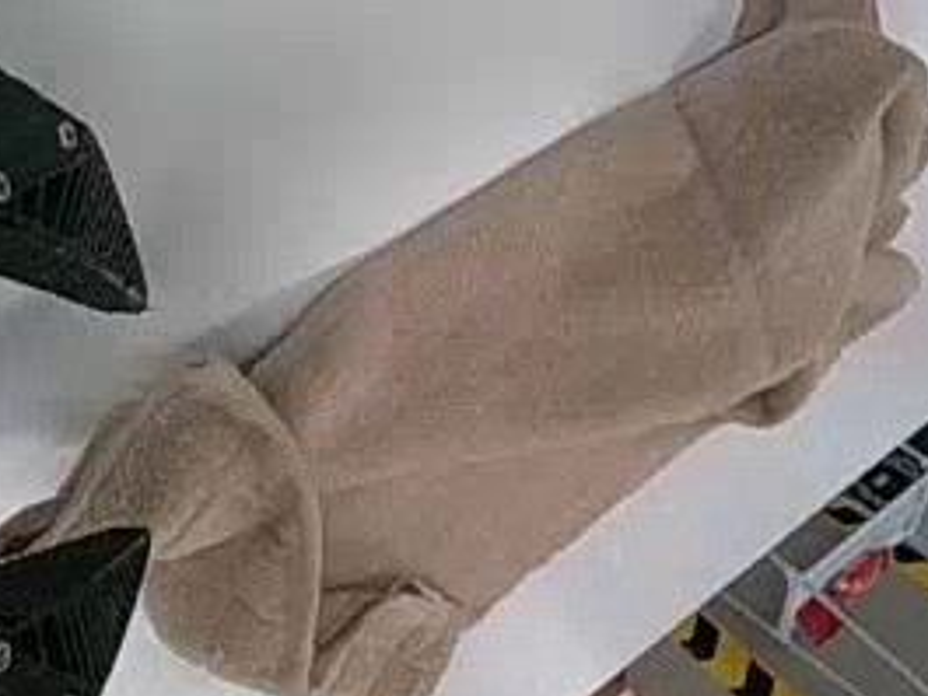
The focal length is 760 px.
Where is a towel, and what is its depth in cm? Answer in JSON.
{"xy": [625, 306], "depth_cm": 32.0}
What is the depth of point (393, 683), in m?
0.401
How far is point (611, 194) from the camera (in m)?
0.308
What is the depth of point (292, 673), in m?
0.277
